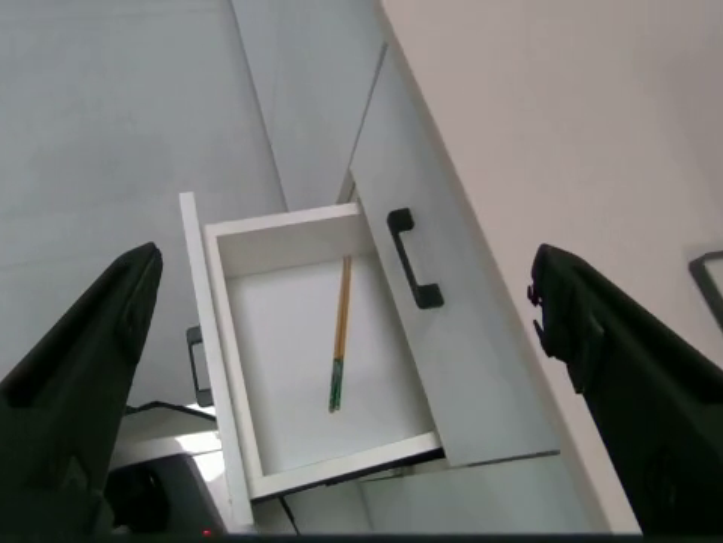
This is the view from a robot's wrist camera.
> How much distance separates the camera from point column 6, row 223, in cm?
107.6 cm, roughly.
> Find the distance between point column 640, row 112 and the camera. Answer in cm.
Estimated at 42.9 cm.
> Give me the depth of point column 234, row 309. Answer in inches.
About 28.1 in from the camera.
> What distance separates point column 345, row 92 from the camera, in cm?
Point column 345, row 92 sits about 60.4 cm away.
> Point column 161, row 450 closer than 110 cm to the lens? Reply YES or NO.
YES
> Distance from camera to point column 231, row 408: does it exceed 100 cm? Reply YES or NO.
NO
